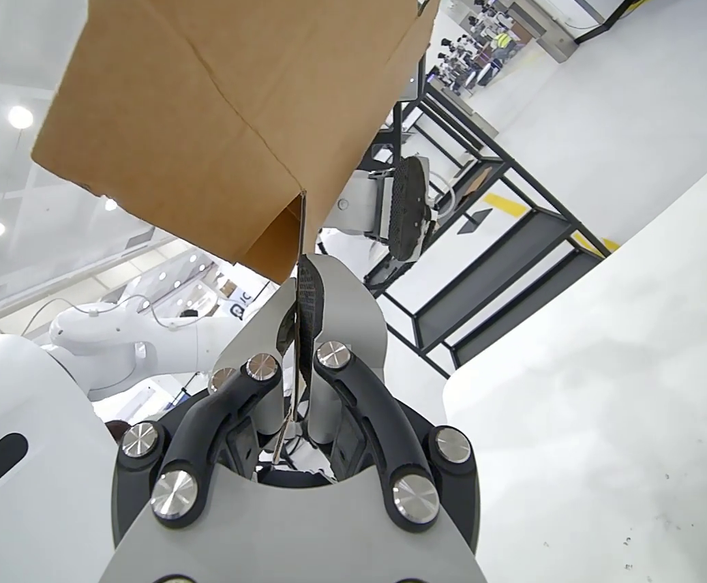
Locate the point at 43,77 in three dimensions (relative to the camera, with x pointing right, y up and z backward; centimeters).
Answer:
(-299.6, 207.6, -262.2)

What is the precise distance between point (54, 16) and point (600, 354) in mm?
4438

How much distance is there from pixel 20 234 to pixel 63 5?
256.9 cm

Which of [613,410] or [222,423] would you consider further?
[613,410]

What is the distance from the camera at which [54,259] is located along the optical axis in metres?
3.894

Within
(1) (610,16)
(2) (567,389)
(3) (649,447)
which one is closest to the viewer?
(3) (649,447)

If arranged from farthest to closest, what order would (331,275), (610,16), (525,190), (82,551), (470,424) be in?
(610,16)
(525,190)
(470,424)
(82,551)
(331,275)

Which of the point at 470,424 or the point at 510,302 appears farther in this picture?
the point at 510,302

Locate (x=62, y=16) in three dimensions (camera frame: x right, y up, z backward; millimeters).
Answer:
(-2674, 2551, -2441)

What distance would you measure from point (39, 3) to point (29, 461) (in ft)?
13.670

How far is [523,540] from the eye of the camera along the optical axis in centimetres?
37.0

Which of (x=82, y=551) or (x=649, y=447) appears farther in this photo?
(x=649, y=447)

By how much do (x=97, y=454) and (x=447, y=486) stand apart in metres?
0.357

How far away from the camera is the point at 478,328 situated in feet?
5.065

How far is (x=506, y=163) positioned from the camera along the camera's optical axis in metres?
1.097

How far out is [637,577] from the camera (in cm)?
27.3

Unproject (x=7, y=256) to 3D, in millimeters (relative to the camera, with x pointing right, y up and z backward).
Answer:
(-4210, 408, -3412)

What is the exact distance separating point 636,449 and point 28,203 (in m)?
5.096

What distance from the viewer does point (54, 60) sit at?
2.602 meters

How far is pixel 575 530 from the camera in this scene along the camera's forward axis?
339 millimetres

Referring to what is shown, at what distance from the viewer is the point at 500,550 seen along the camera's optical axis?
0.379 m

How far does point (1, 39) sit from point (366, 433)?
431.0 cm

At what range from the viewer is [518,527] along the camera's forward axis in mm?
383
